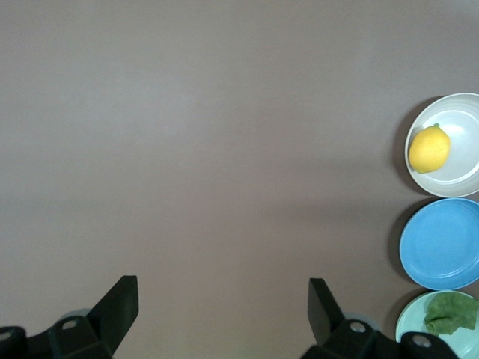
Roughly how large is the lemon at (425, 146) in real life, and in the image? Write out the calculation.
Real span ≈ 7.1 cm
Edges: (416, 135), (442, 165)
Apparent span = sqrt((442 - 416)^2 + (165 - 135)^2) = 40 px
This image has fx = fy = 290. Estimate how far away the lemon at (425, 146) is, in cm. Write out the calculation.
Depth = focal length * real span / apparent span = 290 * 7.1 / 40 = 51.5 cm
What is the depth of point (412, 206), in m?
0.59
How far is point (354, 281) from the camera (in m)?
0.62
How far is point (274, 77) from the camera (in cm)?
54.9
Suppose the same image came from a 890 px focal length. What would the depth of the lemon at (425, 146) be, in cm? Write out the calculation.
Depth = focal length * real span / apparent span = 890 * 7.1 / 40 = 158.0 cm
